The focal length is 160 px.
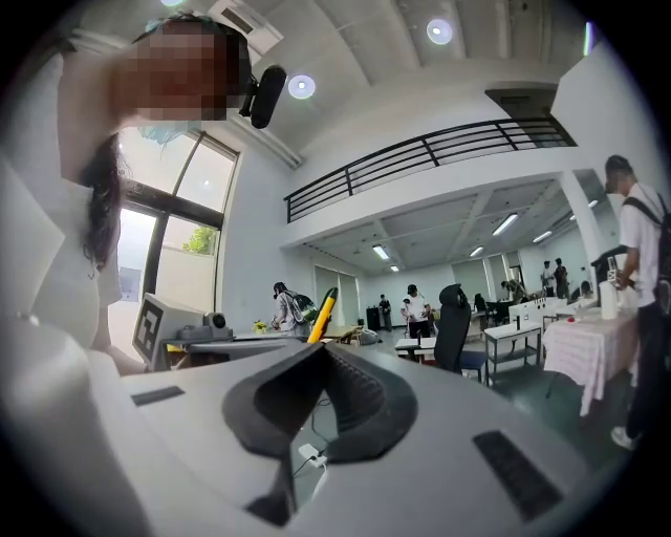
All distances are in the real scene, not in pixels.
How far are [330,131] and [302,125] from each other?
62.1 cm

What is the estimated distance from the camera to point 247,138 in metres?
2.495

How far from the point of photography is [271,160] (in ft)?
9.797

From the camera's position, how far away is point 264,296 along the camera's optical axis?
2431 mm

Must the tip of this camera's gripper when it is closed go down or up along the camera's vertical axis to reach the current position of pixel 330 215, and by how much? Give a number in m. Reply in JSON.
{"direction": "up", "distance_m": 0.885}

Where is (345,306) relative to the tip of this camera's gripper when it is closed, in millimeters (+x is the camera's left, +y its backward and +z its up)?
(-414, -4384, -1100)

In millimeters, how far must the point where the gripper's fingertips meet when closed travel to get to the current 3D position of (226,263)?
2392

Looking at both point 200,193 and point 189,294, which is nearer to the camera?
point 189,294

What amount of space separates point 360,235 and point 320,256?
120.0 cm

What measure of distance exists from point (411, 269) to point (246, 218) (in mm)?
4819

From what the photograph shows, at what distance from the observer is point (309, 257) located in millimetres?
3555

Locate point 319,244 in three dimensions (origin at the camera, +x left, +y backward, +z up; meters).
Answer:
(0.273, -3.530, 0.496)

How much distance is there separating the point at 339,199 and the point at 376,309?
3700 mm

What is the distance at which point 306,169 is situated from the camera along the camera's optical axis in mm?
3160

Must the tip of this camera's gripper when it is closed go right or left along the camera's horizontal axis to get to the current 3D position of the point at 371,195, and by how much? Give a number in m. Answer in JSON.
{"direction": "right", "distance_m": 0.595}

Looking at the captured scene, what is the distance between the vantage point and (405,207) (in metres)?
1.962

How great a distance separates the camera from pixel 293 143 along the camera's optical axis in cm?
303.0

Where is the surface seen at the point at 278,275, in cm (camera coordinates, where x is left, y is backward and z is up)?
(94.5, -274.5, -14.9)

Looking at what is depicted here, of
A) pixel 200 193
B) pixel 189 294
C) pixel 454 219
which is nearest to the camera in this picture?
pixel 189 294

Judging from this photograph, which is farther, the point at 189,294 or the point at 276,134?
the point at 276,134

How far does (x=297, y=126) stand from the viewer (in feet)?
8.704

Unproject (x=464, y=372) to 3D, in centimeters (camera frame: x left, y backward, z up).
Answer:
(-115.2, -97.1, -91.4)

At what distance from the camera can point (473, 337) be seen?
2573 millimetres

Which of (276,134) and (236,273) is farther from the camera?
(276,134)

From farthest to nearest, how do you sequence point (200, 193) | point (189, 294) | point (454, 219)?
point (454, 219) → point (200, 193) → point (189, 294)

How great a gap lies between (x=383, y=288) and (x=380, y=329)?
53.44 inches

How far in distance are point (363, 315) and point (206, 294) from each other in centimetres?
443.2
